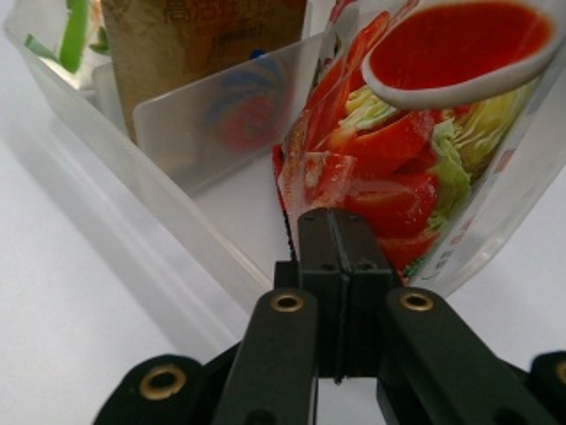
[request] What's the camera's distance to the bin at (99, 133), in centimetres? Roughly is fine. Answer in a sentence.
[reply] The depth of the bin at (99, 133) is 16 cm.
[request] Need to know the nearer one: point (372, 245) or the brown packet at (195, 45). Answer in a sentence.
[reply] In this photo, of point (372, 245) and the brown packet at (195, 45), the one closer to the camera is point (372, 245).
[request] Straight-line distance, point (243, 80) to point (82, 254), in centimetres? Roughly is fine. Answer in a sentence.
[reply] distance from point (243, 80) to point (82, 254) is roughly 10 cm
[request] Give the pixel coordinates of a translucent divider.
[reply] (223, 114)
